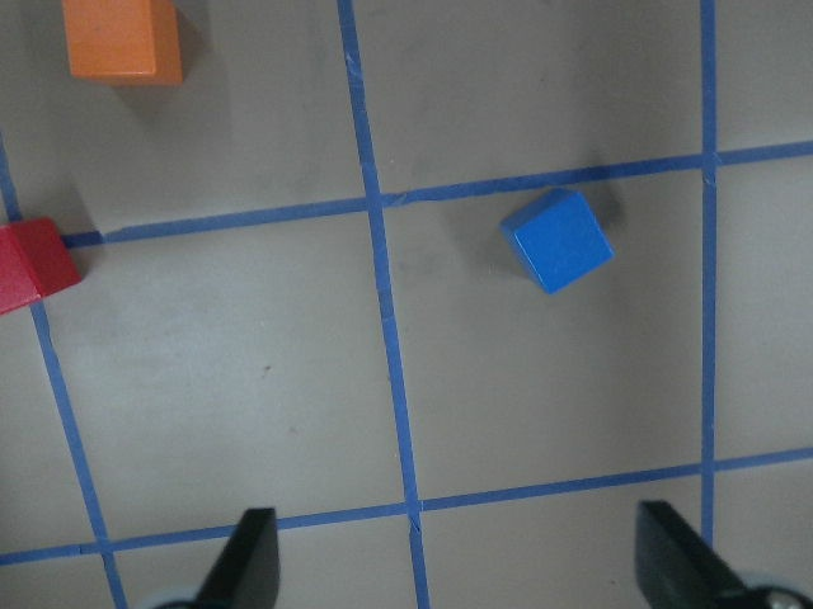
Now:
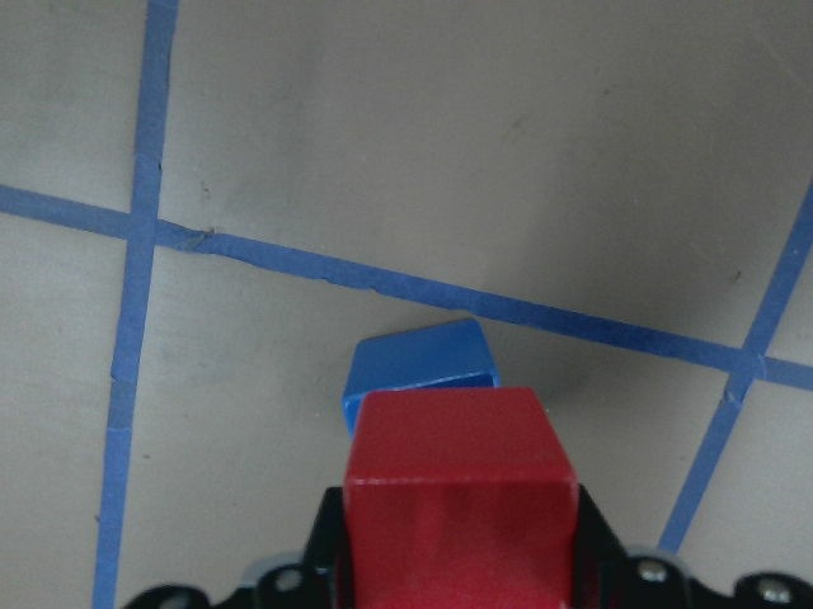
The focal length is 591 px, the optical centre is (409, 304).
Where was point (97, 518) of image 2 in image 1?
[388, 377]
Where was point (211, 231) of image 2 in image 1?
[409, 190]
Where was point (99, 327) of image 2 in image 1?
[365, 264]
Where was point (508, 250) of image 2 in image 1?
[561, 145]
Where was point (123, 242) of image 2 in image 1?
[366, 213]
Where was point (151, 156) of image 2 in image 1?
[369, 163]
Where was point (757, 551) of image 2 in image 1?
[761, 267]
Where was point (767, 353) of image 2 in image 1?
[717, 150]
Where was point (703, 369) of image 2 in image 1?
[686, 171]
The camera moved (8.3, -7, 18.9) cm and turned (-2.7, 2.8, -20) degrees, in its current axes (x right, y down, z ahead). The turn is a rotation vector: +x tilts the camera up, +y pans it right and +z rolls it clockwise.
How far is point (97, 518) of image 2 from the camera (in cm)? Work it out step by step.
Same point in image 1: (388, 377)
Lens distortion: small
Without the rotation = (388, 377) rotated by (2.7, -2.8, 20) degrees = (341, 333)
Parallax in x = 341 - 97 = 244 px
Pixels from centre = 341 - 409 = -68 px
Depth = (focal length * move right - pixels from centre * move ahead) / parallax = (591 * 8.3 - (-68) * 18.9) / 244 = (4905.3 - (-1285.2)) / 244 = 6190.5 / 244 = 25.4 cm
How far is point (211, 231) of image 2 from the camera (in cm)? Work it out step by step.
Same point in image 1: (409, 190)
Lens distortion: small
Without the rotation = (409, 190) rotated by (2.7, -2.8, 20) degrees = (425, 163)
Parallax in x = 425 - 211 = 214 px
Pixels from centre = 425 - 409 = 16 px
Depth = (focal length * move right - pixels from centre * move ahead) / parallax = (591 * 8.3 - 16 * 18.9) / 214 = (4905.3 - 302.4) / 214 = 4602.9 / 214 = 21.5 cm
